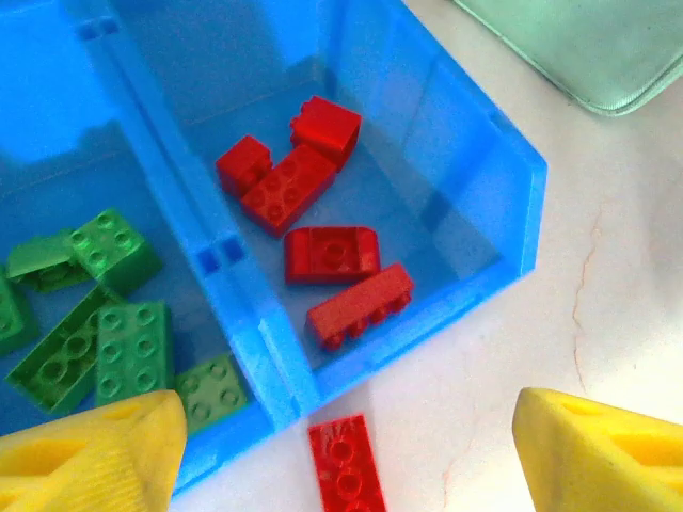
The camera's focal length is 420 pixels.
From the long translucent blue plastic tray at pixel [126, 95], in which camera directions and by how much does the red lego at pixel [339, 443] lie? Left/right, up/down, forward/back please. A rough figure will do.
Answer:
4 inches right; 7 inches down; 1 inch forward
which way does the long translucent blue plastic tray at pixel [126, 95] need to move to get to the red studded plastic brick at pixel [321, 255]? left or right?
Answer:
right
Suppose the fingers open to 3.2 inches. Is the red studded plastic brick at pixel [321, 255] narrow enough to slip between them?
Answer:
yes
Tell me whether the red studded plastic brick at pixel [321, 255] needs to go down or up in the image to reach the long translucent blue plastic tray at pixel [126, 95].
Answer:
up
